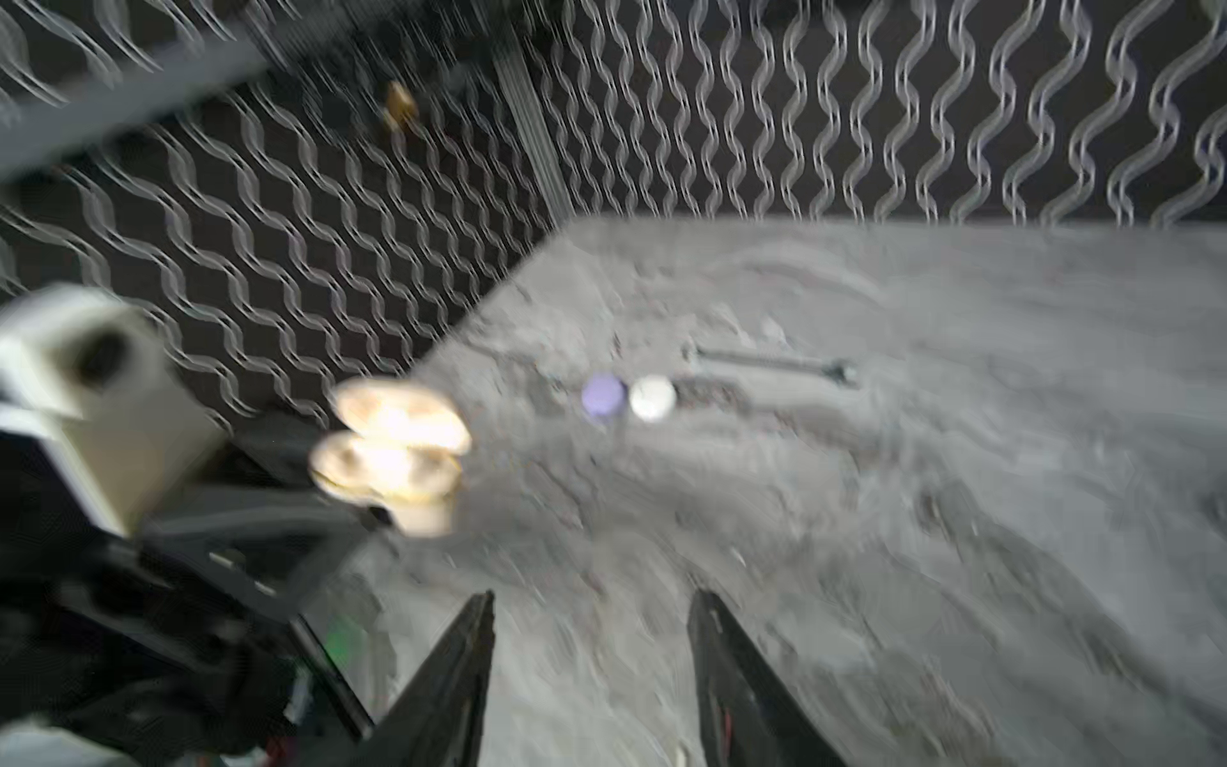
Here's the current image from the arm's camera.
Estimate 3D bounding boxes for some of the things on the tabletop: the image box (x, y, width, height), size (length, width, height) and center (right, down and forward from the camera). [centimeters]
white round object: [629, 375, 48, 47]; [4.5, 4.1, 2.2]; [4.3, 1.8, 45.5] cm
purple round object: [582, 373, 44, 45]; [4.6, 4.1, 2.0]; [-0.9, 1.6, 47.8] cm

